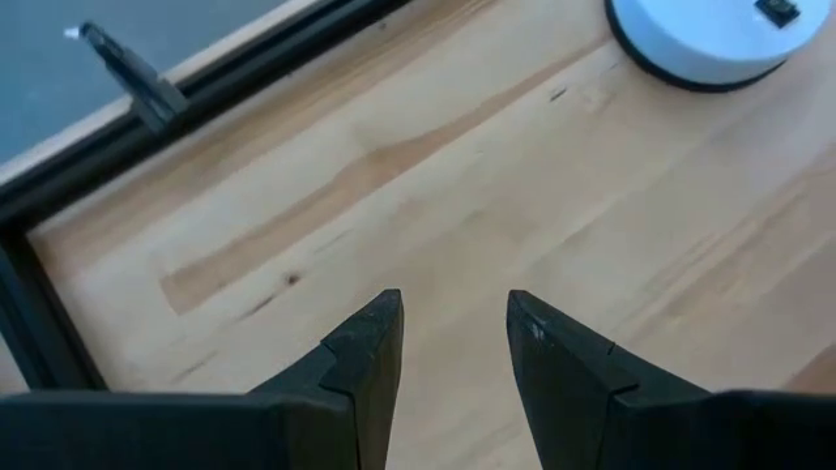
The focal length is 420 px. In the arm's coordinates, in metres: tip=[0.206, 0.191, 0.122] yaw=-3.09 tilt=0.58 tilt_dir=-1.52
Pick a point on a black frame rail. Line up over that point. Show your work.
Black frame rail: at (56, 364)
Spot straight below the gripper: (440, 326)
Error right in the picture ≈ -0.200 m
Error up in the picture ≈ -0.021 m
Picture right, in the arm's axes = (cos(yaw), sin(yaw)) = (cos(-3.09), sin(-3.09)) = (-0.999, -0.052)
Picture up, in the arm's axes = (-sin(yaw), cos(yaw)) = (0.052, -0.999)
Move = error right × picture right + error up × picture up = -0.200 × (-0.999, -0.052) + (-0.021) × (0.052, -0.999) = (0.199, 0.031) m
Target = tip + move = (0.206, 0.191) + (0.199, 0.031) = (0.405, 0.222) m
Distance to move = √(0.199² + 0.031²) = 0.201 m
Lined up before moving (within 0.02 m)? 0.201 ≥ 0.02, so no
